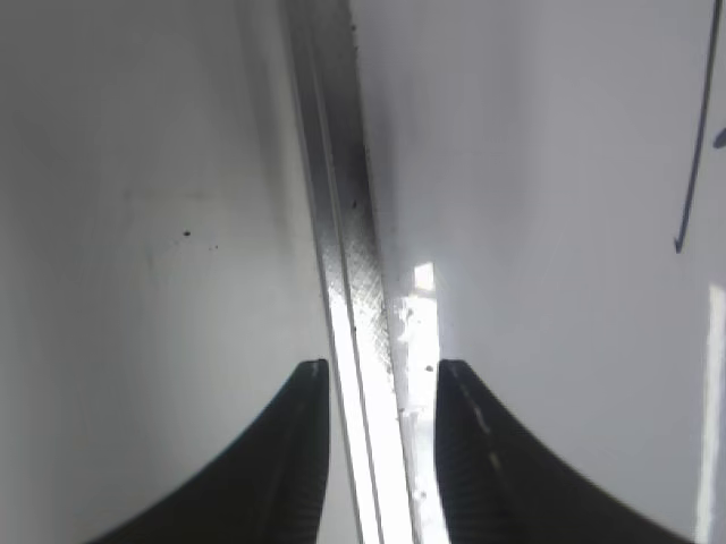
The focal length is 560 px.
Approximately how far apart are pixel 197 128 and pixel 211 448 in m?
0.10

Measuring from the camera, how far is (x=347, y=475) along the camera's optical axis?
183 mm

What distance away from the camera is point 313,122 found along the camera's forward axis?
15.0cm

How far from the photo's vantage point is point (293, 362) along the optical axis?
0.17 meters

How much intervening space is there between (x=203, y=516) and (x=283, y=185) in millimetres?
103

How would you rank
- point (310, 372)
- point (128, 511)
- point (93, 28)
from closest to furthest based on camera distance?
point (310, 372)
point (93, 28)
point (128, 511)

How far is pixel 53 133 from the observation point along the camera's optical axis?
0.484 feet

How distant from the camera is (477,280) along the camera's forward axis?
0.17 meters

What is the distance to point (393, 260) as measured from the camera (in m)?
0.16

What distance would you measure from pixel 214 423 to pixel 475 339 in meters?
0.09

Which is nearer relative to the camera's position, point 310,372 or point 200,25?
point 310,372

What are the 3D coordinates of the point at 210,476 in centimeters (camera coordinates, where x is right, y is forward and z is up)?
(-2.1, 7.6, -3.0)

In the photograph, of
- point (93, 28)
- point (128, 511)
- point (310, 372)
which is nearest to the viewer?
point (310, 372)

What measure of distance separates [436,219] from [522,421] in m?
0.07

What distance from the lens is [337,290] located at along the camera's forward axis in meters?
0.16

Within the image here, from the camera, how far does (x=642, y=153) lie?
159 millimetres

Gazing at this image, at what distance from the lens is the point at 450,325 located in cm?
16.9

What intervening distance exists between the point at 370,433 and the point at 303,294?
5.0cm

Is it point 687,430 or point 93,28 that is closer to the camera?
point 93,28

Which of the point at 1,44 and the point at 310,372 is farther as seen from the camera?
the point at 1,44

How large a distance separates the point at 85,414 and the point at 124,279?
0.148ft

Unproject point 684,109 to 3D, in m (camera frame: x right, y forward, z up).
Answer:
(0.089, 0.156, 0.040)

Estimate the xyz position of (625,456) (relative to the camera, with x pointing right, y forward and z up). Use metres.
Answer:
(0.086, 0.185, -0.067)
